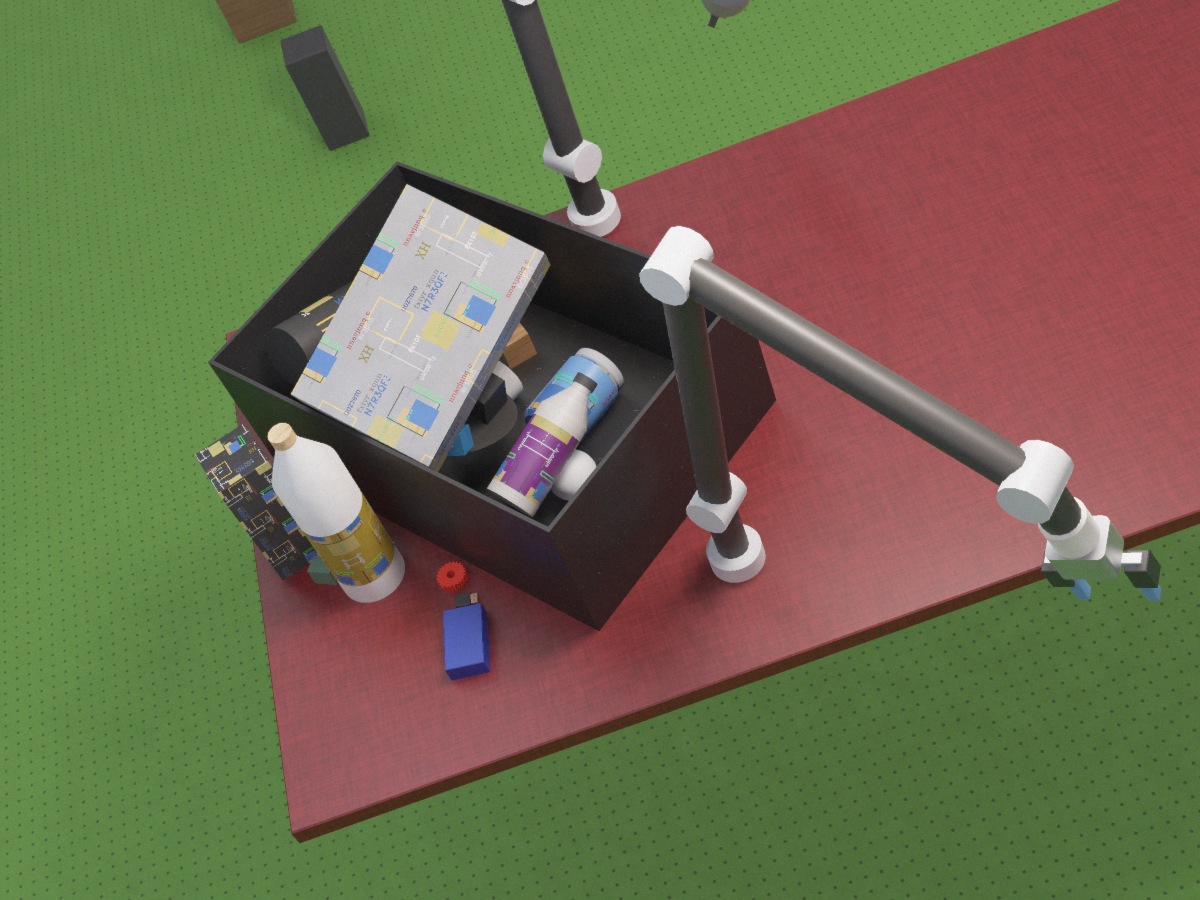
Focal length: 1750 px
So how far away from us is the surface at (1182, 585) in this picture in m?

2.98

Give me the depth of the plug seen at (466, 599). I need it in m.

2.23

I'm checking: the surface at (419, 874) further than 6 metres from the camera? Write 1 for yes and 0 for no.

0

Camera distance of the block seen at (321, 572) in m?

2.30

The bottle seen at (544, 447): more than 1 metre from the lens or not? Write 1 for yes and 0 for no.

1

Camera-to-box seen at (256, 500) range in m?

2.23

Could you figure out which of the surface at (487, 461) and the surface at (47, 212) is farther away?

surface at (47, 212)

